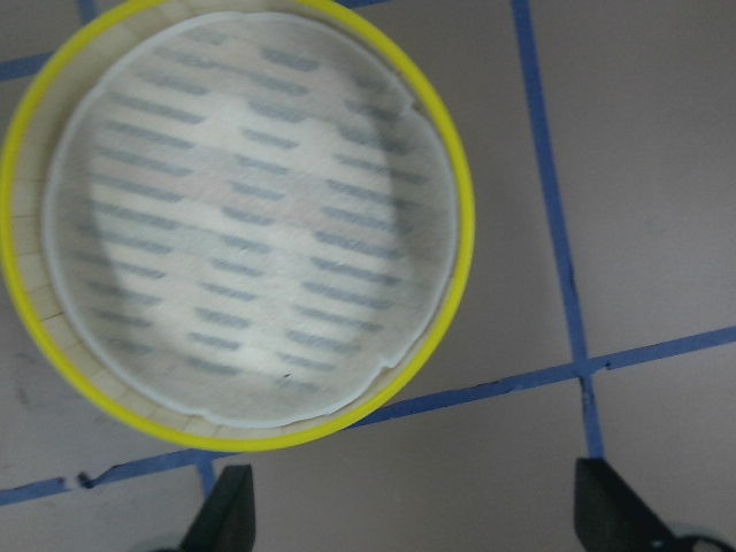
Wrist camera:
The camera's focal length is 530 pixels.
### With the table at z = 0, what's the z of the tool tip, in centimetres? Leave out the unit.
16.2

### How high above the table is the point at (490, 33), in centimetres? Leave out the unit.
0.0

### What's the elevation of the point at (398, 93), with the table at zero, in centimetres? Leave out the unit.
2.9

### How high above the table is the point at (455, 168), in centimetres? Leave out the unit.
3.7

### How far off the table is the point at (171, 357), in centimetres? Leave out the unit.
2.1

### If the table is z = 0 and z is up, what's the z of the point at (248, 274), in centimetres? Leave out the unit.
1.7

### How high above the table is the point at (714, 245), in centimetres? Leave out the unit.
0.0

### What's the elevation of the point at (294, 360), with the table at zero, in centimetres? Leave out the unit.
1.7

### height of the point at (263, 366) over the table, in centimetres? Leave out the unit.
1.8

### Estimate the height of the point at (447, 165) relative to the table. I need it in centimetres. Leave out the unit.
3.3

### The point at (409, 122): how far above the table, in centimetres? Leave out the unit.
2.6

